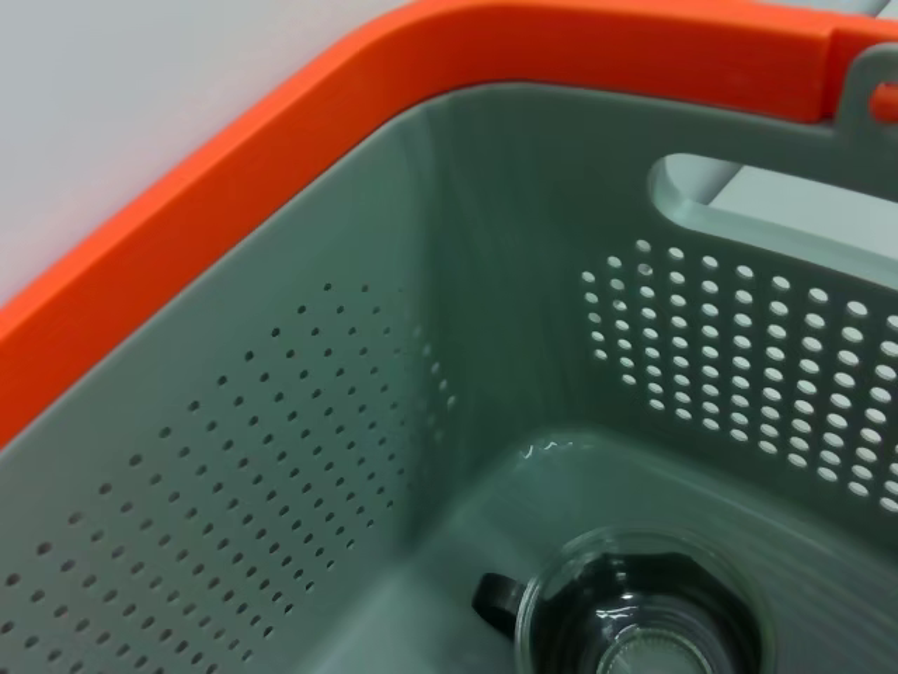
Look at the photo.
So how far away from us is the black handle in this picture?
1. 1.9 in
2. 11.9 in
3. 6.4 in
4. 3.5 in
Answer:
2
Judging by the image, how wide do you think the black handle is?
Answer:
0.7 in
